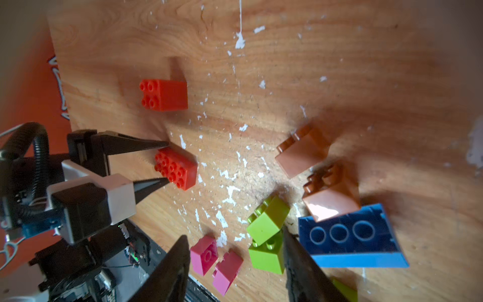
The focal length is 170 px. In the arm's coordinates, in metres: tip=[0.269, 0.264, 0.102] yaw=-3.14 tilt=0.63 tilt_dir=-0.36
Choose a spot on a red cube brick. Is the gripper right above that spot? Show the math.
Red cube brick: pixel (164, 95)
Where the gripper would land: (287, 183)
Gap right in the picture: about -0.131 m
Gap up in the picture: about 0.077 m
Picture right, in the arm's axes = (cos(yaw), sin(yaw)) = (cos(-3.14), sin(-3.14)) = (-1.000, -0.002)
Picture up, in the arm's axes = (-sin(yaw), cos(yaw)) = (0.002, -1.000)
Move = gap right * picture right + gap up * picture up = -0.131 * (-1.000, -0.002) + 0.077 * (0.002, -1.000) = (0.131, -0.077) m
New position = tip + move = (0.269, 0.264) + (0.131, -0.077) = (0.400, 0.187) m
Length of the move = sqrt(0.131^2 + (-0.077)^2) = 0.152 m
Lined up (within 0.02 m)? 0.152 >= 0.02, so no
